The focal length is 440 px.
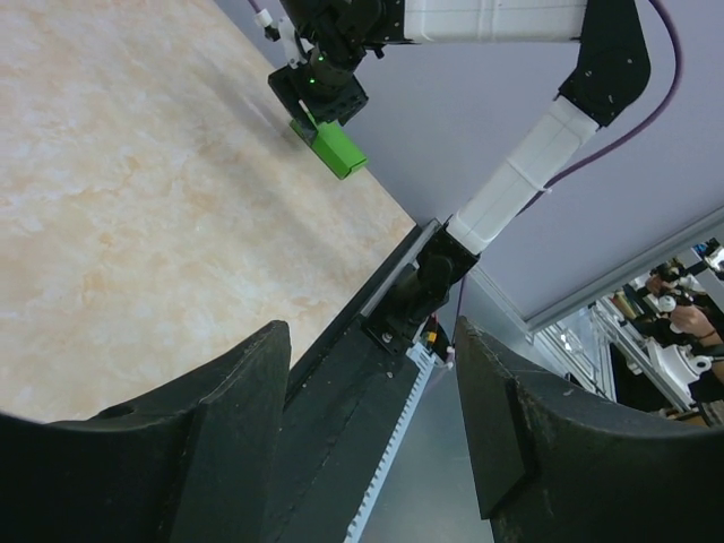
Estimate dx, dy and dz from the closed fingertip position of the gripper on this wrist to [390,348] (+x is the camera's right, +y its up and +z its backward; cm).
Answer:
(2.9, -7.9, -41.8)

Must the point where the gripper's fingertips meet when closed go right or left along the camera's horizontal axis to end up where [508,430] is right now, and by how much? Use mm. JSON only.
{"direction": "right", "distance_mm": 28}

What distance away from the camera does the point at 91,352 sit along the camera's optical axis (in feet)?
1.118

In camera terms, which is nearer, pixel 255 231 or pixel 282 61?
pixel 255 231

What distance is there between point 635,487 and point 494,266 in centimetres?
85.4

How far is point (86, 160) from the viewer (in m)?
0.434

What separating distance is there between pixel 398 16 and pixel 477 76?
1.061ft

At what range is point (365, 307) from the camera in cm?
59.3

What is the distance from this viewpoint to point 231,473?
8.9cm

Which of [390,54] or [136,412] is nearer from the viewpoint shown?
[136,412]

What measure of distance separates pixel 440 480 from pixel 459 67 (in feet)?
2.109

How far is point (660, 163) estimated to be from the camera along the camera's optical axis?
0.696 m

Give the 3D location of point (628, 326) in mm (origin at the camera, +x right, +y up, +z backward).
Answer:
(783, -162, -1316)

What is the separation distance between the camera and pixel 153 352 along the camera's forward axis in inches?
14.70

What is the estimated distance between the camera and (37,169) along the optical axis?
15.55 inches

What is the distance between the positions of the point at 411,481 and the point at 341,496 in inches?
3.95

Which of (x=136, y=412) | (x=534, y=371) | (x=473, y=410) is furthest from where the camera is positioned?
(x=473, y=410)

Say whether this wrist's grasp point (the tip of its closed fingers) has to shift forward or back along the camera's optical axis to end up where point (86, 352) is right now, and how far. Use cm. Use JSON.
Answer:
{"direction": "forward", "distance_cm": 19.0}

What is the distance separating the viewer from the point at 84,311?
13.95 inches

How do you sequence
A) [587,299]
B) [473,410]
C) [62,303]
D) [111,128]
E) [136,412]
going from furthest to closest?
[587,299] → [111,128] → [62,303] → [473,410] → [136,412]

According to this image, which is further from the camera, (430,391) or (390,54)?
(390,54)

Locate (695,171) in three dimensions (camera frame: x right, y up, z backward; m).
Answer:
(0.514, 0.158, -0.686)

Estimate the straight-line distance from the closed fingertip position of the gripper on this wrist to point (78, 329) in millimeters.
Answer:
301

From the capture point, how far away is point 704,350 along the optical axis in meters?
1.373

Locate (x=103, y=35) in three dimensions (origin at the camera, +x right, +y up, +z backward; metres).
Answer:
(-0.335, 0.300, -0.553)

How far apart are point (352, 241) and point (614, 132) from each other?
0.445 meters

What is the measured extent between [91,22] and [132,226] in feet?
1.059
